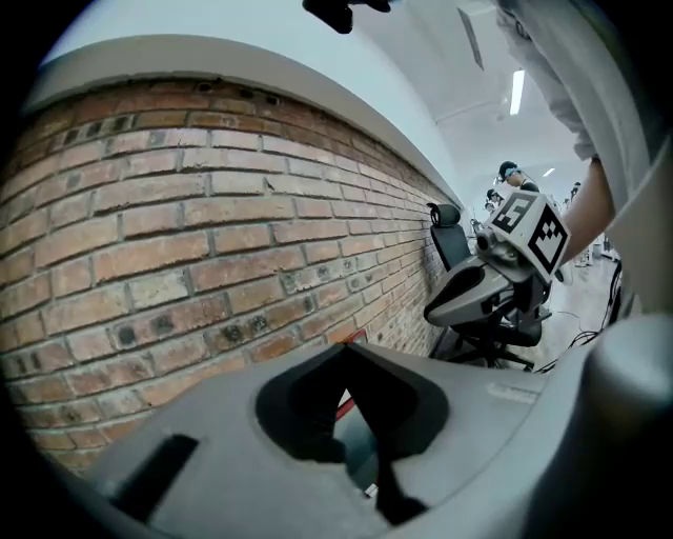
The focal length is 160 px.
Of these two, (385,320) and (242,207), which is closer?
(242,207)

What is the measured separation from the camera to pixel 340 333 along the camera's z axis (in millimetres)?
445

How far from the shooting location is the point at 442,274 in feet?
4.207

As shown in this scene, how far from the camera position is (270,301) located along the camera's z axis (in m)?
0.320

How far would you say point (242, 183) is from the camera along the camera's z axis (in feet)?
0.927

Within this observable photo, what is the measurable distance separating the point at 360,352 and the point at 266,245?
0.980 feet

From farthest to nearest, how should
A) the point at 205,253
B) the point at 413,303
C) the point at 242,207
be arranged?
the point at 413,303
the point at 242,207
the point at 205,253

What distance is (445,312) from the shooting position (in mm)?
160

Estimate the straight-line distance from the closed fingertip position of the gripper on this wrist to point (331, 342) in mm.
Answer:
349

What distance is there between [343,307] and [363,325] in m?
0.120

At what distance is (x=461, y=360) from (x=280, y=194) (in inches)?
53.82

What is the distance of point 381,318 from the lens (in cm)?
58.9

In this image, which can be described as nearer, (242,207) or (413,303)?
(242,207)

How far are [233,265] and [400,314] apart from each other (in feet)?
2.239

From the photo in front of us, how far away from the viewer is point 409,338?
769 millimetres

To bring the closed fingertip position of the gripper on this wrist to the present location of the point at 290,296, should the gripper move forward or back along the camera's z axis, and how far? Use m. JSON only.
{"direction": "forward", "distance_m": 0.243}

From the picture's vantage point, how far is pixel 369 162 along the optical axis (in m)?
0.605

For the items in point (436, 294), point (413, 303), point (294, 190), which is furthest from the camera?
point (413, 303)

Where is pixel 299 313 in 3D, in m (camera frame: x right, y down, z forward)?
(-0.096, 0.108, 0.363)

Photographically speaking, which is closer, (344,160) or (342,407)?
(342,407)

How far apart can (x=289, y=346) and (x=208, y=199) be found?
0.358 meters

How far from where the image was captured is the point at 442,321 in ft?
0.539

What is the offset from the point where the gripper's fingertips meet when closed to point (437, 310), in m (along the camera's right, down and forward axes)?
(0.111, -0.002, 0.061)

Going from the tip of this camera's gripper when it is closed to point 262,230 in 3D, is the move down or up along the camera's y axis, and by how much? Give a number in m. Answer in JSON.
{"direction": "up", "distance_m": 0.134}

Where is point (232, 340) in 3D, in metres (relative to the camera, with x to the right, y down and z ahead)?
(-0.207, 0.141, 0.259)

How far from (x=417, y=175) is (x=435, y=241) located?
635 mm

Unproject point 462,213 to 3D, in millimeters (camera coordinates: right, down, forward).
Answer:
(2873, -1285, 3062)
